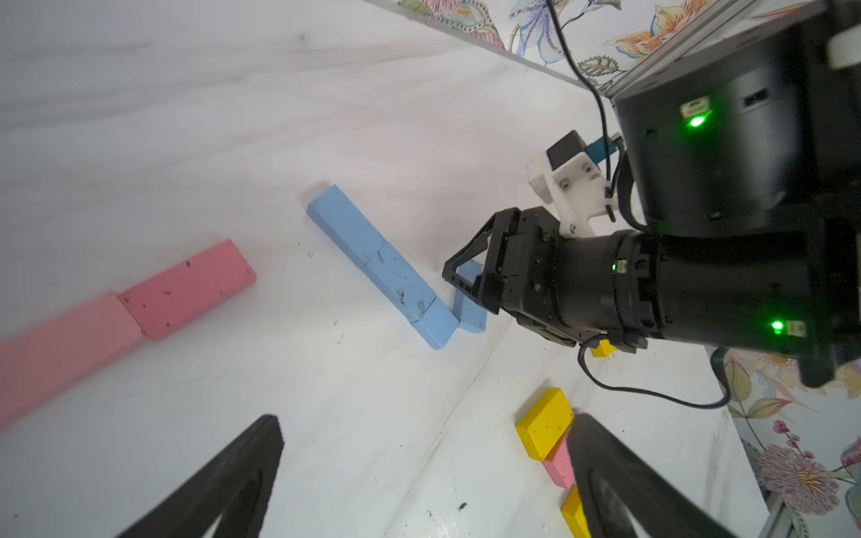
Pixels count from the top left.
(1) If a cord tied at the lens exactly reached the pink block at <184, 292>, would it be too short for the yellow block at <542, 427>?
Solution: yes
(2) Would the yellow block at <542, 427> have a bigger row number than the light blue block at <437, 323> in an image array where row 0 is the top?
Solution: yes
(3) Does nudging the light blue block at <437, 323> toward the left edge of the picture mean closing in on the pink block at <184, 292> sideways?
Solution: yes
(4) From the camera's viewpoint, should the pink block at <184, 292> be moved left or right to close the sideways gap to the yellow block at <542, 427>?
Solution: right
